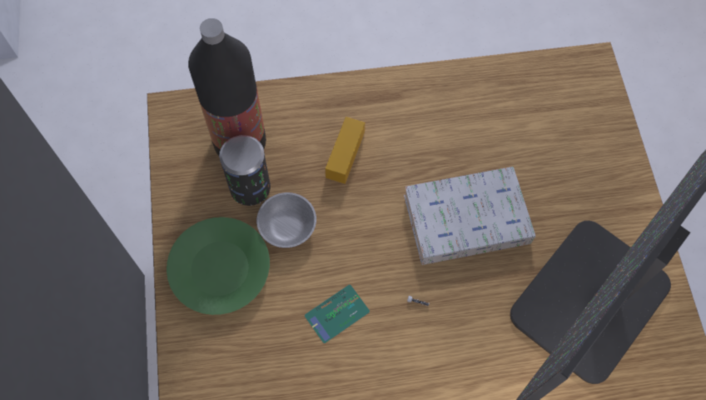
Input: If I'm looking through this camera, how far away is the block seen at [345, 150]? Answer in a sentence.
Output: The camera is separated from the block seen at [345, 150] by 1.26 m.
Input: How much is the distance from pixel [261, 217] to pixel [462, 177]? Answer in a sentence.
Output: A string stretched from pixel [261, 217] to pixel [462, 177] would measure 0.32 m.
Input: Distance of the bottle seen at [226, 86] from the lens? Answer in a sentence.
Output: The bottle seen at [226, 86] has a depth from the camera of 1.07 m.
